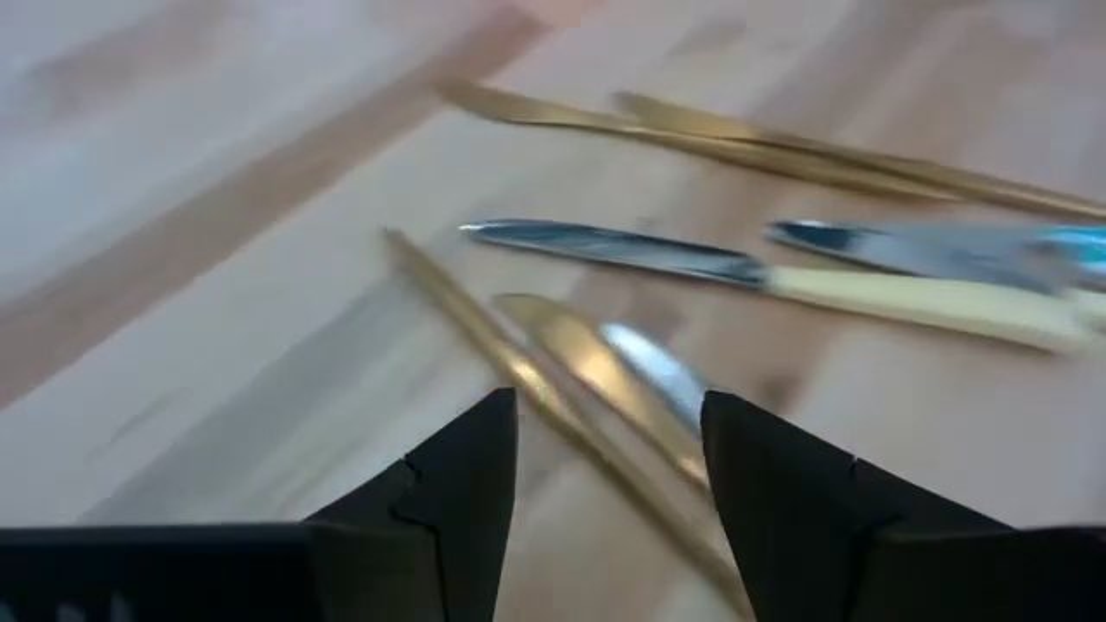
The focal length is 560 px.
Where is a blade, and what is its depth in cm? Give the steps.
Position in the image: (574, 241)
Opposite edges: (471, 223), (764, 272)
Apparent size = sqrt((764 - 471)^2 + (272 - 223)^2) = 297 px
Actual size ≈ 10.6 cm
Depth = focal length * actual size / apparent size = 560 * 10.6 / 297 = 20.0 cm
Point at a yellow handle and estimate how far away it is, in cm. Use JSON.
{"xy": [1008, 313], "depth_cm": 18.5}
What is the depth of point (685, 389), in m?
0.177
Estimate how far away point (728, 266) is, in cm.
19.9
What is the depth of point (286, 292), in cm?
18.1
